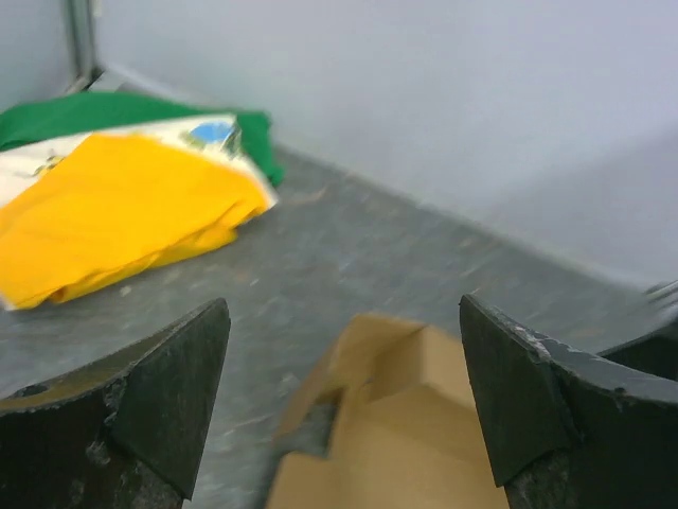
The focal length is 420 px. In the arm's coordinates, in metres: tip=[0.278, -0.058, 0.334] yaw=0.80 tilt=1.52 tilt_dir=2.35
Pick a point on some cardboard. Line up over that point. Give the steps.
Cardboard: at (406, 439)
Going straight down, the gripper lands at: (215, 465)
Gap right in the picture: about 0.211 m
Gap up in the picture: about 0.039 m
Picture right, in the arm's axes = (cos(yaw), sin(yaw)) = (cos(0.80), sin(0.80)) = (0.697, 0.717)
Picture up, in the arm's axes = (-sin(yaw), cos(yaw)) = (-0.717, 0.697)
Move = gap right * picture right + gap up * picture up = 0.211 * (0.697, 0.717) + 0.039 * (-0.717, 0.697) = (0.119, 0.178) m
Goal = tip + move = (0.278, -0.058) + (0.119, 0.178) = (0.397, 0.120) m
Distance to move = sqrt(0.119^2 + 0.178^2) = 0.214 m
Lined up already (within 0.02 m)? 0.214 >= 0.02, so no
